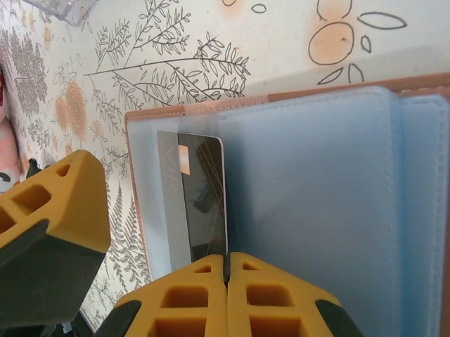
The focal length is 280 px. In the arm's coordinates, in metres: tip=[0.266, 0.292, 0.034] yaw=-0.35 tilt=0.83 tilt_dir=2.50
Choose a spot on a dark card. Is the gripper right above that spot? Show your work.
Dark card: pixel (203, 203)
Where the gripper would land: (256, 252)
Error right in the image ≈ -0.020 m
Error up in the image ≈ 0.016 m
Image right, in the arm's axes = (cos(yaw), sin(yaw)) = (cos(-0.35), sin(-0.35)) = (0.939, -0.343)
Image up, in the arm's axes = (-sin(yaw), cos(yaw)) = (0.343, 0.939)
Move = error right × image right + error up × image up = -0.020 × (0.939, -0.343) + 0.016 × (0.343, 0.939) = (-0.013, 0.022) m
New position = tip + move = (0.266, 0.292) + (-0.013, 0.022) = (0.253, 0.314) m
Length of the move = √((-0.013)² + 0.022²) = 0.026 m
Lined up (within 0.02 m)? 0.026 ≥ 0.02, so no
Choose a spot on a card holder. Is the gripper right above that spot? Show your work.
Card holder: pixel (316, 203)
Where the gripper would land: (256, 252)
Error right in the image ≈ 0.023 m
Error up in the image ≈ 0.025 m
Image right, in the arm's axes = (cos(yaw), sin(yaw)) = (cos(-0.35), sin(-0.35)) = (0.939, -0.343)
Image up, in the arm's axes = (-sin(yaw), cos(yaw)) = (0.343, 0.939)
Move = error right × image right + error up × image up = 0.023 × (0.939, -0.343) + 0.025 × (0.343, 0.939) = (0.030, 0.016) m
New position = tip + move = (0.266, 0.292) + (0.030, 0.016) = (0.296, 0.308) m
Length of the move = √(0.030² + 0.016²) = 0.034 m
Lined up (within 0.02 m)? 0.034 ≥ 0.02, so no
